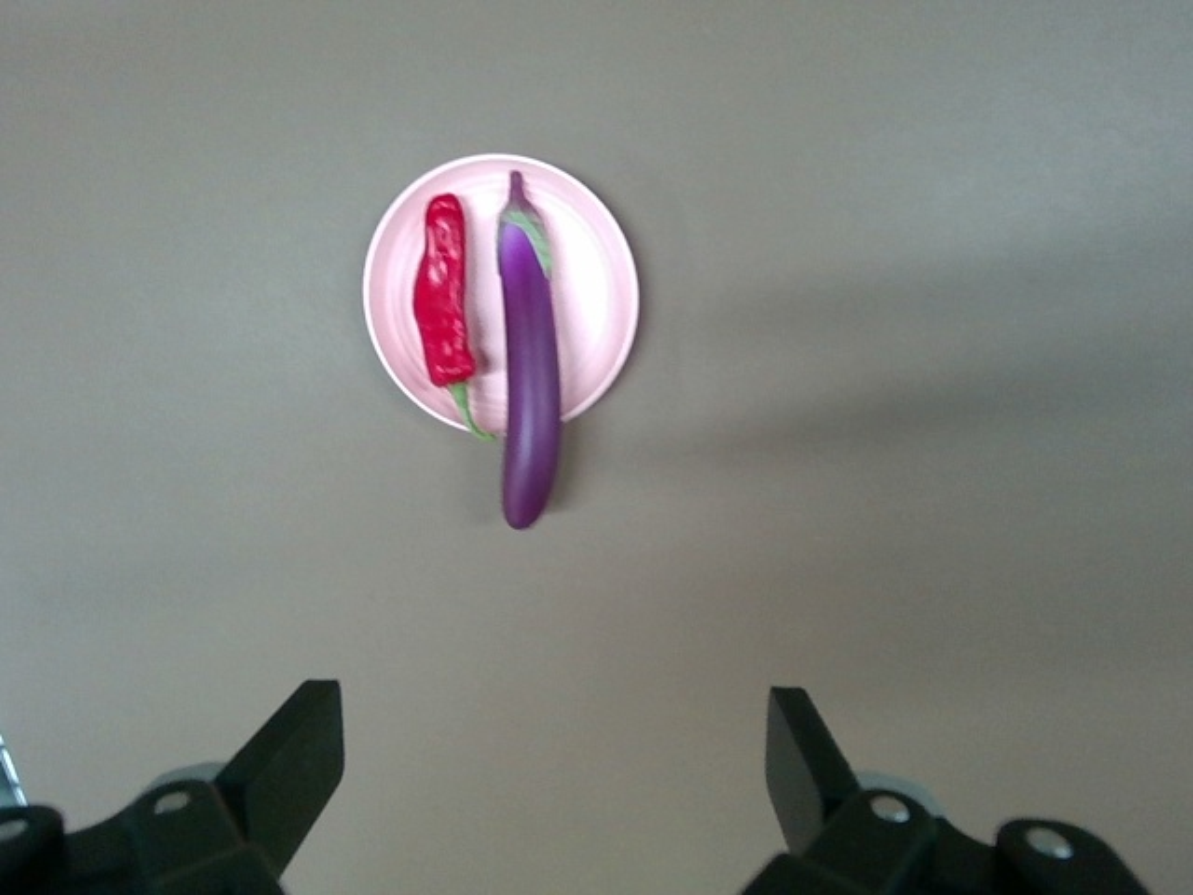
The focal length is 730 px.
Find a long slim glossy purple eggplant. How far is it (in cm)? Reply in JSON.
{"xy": [524, 252], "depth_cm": 49.7}
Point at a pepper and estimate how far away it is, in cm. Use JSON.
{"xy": [440, 284], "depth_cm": 51.1}
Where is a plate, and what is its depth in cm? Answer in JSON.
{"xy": [593, 278], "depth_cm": 53.0}
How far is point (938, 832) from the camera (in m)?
0.10
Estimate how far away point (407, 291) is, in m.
0.54
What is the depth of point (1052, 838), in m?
0.10
